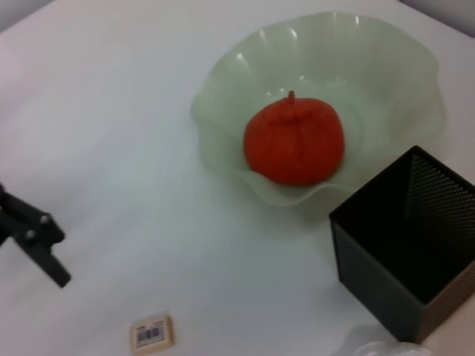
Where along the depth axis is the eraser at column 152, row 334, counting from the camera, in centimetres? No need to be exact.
35cm
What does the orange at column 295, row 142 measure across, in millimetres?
88mm
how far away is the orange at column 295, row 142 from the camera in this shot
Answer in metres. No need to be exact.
0.38m
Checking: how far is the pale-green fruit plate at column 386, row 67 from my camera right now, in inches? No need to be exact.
16in
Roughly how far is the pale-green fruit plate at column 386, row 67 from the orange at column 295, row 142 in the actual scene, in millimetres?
122mm
